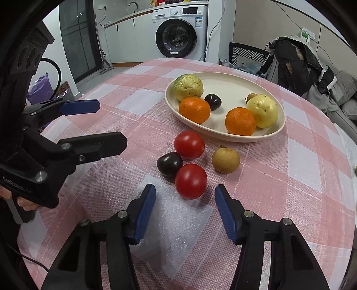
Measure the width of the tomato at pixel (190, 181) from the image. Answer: 0.027 meters
